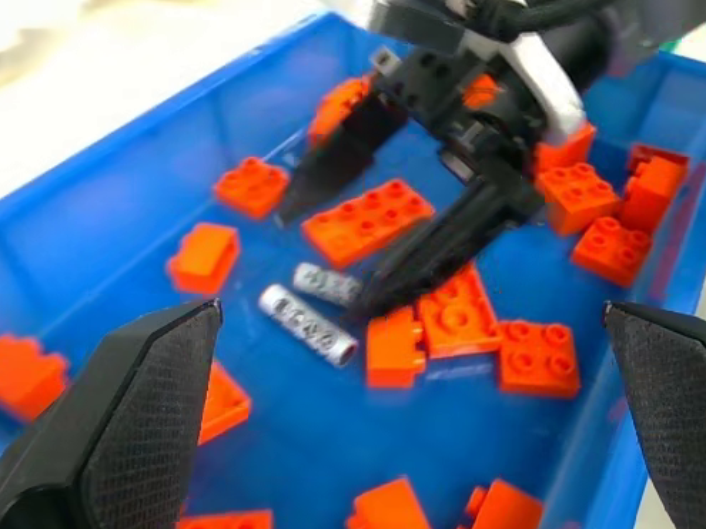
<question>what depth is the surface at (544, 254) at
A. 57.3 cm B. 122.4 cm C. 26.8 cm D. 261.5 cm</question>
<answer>C</answer>
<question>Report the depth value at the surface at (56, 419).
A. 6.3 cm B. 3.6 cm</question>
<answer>A</answer>
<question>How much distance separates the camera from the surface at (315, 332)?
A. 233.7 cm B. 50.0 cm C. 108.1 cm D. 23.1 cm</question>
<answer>D</answer>
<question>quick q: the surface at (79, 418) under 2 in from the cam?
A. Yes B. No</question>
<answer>B</answer>
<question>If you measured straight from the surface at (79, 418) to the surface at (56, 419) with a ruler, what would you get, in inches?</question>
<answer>0.1 in.</answer>
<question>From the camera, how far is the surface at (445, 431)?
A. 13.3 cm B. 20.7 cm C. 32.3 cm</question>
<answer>B</answer>
